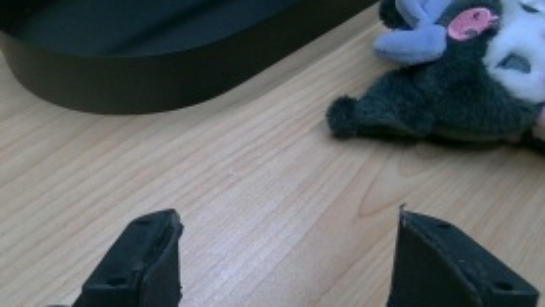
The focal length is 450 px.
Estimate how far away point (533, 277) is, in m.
0.16
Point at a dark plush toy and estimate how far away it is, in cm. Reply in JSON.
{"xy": [472, 97], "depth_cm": 17.5}
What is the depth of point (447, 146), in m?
0.20
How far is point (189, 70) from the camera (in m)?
0.20
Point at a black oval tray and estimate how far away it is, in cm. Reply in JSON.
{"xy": [128, 41], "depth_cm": 24.6}
